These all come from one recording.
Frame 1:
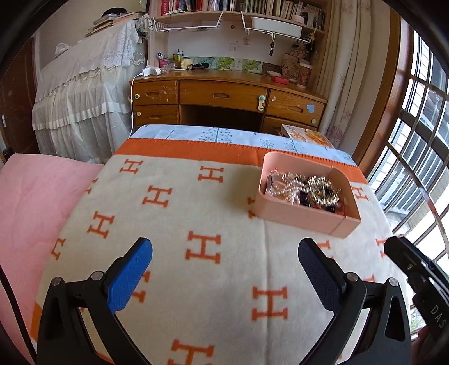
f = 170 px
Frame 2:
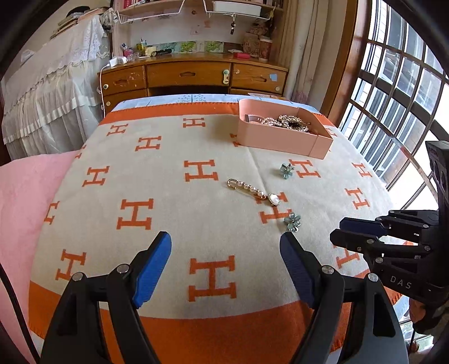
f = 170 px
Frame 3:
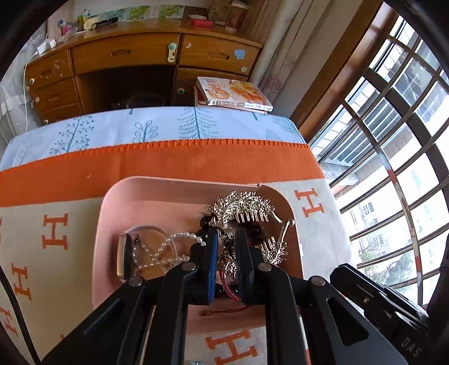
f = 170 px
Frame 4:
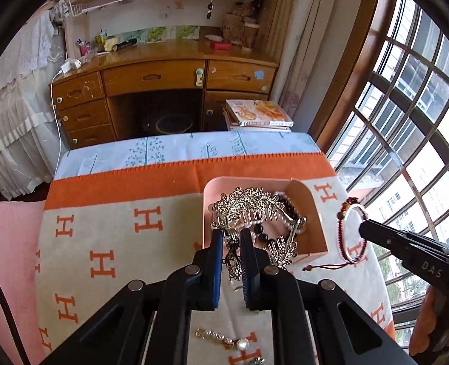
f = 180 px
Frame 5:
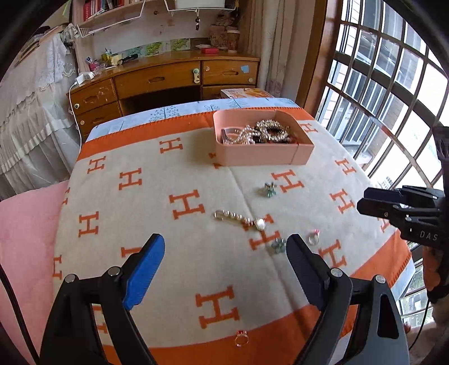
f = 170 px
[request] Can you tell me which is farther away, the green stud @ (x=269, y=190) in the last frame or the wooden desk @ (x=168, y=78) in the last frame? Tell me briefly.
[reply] The wooden desk sits farther back.
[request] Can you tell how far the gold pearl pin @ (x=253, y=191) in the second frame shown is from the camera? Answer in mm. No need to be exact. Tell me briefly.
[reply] That's 223 mm.
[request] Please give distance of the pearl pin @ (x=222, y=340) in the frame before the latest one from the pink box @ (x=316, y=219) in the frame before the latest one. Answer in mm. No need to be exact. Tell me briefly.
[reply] The distance is about 223 mm.
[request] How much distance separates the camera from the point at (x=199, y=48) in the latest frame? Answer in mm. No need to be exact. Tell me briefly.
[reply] 1010 mm.
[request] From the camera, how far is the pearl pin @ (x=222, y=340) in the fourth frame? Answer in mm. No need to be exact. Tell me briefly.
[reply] Depth: 173 mm.
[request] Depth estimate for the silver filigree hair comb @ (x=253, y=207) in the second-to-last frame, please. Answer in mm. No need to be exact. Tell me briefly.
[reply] 149 mm.
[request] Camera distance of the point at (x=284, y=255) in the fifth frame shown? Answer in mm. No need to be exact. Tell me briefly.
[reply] Depth: 205 mm.
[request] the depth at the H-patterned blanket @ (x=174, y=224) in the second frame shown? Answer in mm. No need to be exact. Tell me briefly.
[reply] Its depth is about 186 mm.
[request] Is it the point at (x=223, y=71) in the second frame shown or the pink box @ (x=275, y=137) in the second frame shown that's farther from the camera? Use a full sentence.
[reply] The point at (x=223, y=71) in the second frame shown is more distant.
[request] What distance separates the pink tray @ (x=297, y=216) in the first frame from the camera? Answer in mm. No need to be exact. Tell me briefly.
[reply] Somewhere near 232 mm.
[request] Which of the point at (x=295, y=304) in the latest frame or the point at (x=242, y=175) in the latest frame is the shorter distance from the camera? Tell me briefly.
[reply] The point at (x=295, y=304) in the latest frame.
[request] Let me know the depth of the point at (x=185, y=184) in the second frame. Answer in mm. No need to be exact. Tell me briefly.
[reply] Estimated at 224 mm.
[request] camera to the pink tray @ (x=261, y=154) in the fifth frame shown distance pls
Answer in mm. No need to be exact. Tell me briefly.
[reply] Close to 282 mm.
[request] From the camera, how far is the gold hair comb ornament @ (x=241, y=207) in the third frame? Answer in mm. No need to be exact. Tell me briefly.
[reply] I'd estimate 138 mm.
